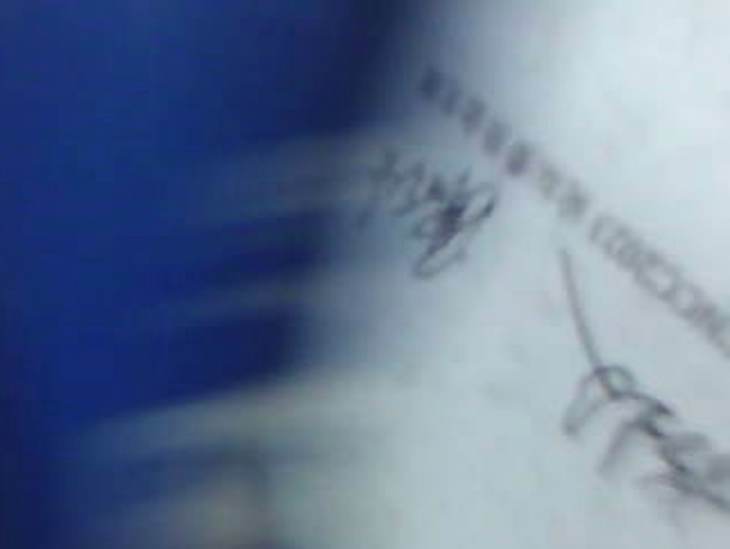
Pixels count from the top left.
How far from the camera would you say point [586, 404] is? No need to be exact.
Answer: 4in.
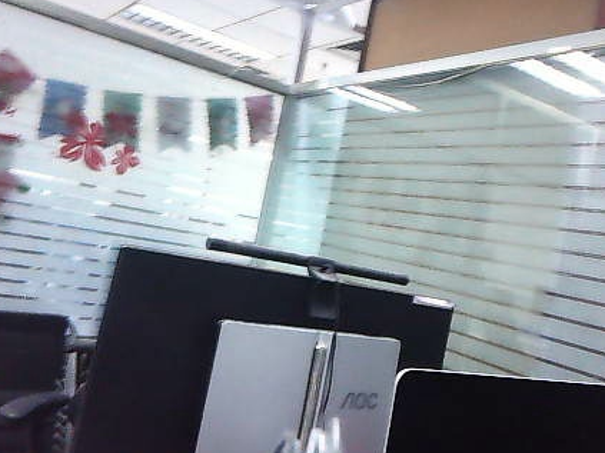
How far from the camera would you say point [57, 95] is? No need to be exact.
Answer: 100in.
